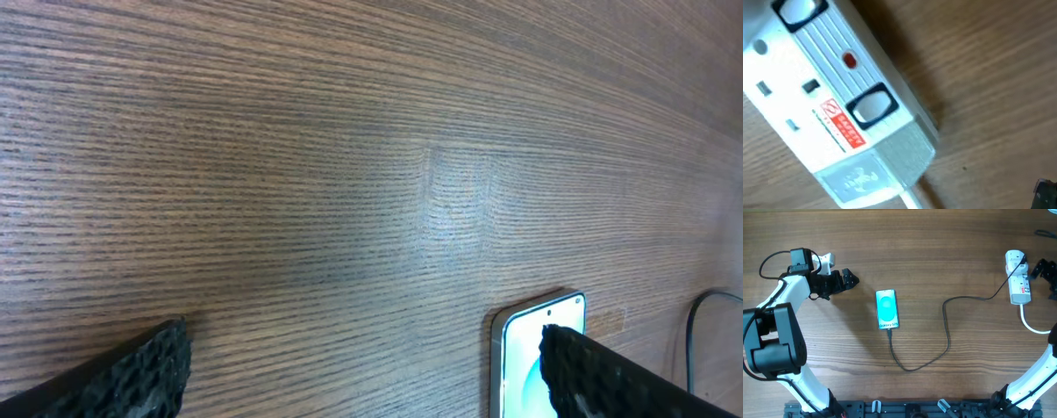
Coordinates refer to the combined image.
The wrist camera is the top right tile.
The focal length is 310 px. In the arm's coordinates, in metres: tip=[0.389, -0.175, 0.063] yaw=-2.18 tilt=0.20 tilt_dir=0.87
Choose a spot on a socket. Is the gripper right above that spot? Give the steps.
Socket: pixel (820, 73)
Where the gripper would land: (907, 111)
Error right in the picture ≈ -0.038 m
Error up in the picture ≈ 0.018 m
Picture right, in the arm's axes = (cos(yaw), sin(yaw)) = (cos(-2.18), sin(-2.18)) = (-0.572, -0.820)
Picture up, in the arm's axes = (-sin(yaw), cos(yaw)) = (0.820, -0.572)
Move = error right · picture right + error up · picture up = -0.038 · (-0.572, -0.820) + 0.018 · (0.820, -0.572) = (0.036, 0.021) m
Target = tip + move = (0.389, -0.175) + (0.036, 0.021) = (0.425, -0.154) m
Length of the move = √(0.036² + 0.021²) = 0.042 m
Lined up (within 0.02 m)? 0.042 ≥ 0.02, so no
